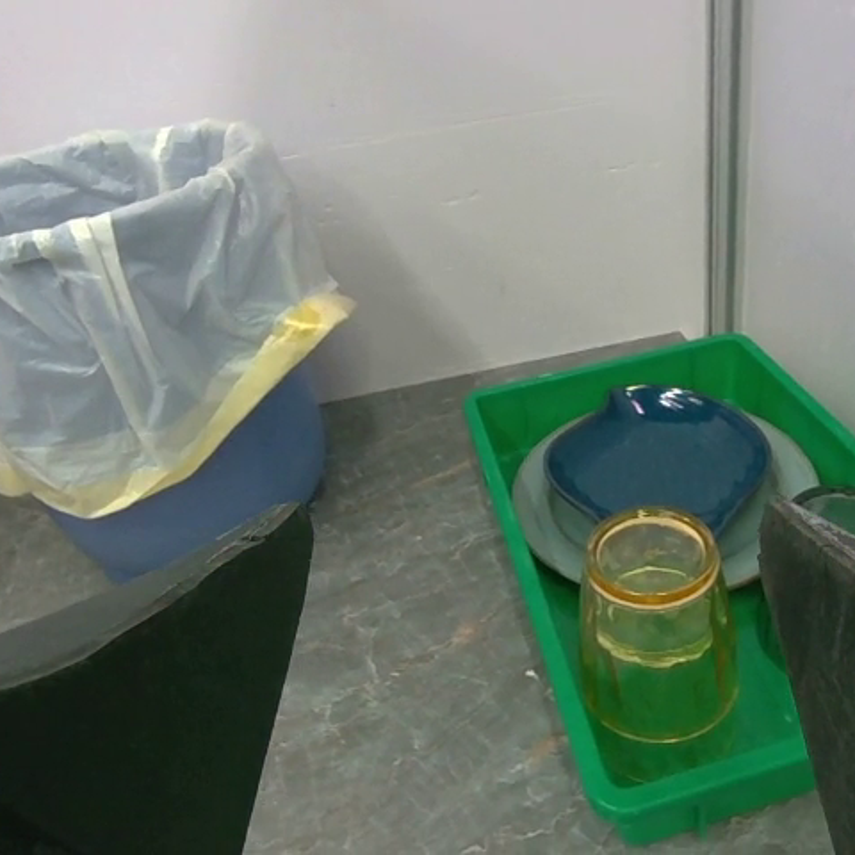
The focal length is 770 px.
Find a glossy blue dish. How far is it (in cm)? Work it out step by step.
Location: (672, 453)
Endpoints: (551, 444), (769, 467)
Span in pixels = √((769 - 551)² + (467 - 444)²) = 219 px
True span ≈ 15.9 cm
Distance from the camera = focal length · true span / span in pixels = 770 · 15.9 / 219 = 55.9 cm
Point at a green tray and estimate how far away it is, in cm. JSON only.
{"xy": [718, 366], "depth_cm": 65.4}
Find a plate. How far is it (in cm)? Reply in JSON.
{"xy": [556, 524], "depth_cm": 54.7}
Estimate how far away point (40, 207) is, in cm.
56.3
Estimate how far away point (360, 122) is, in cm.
64.2
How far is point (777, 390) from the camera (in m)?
0.595
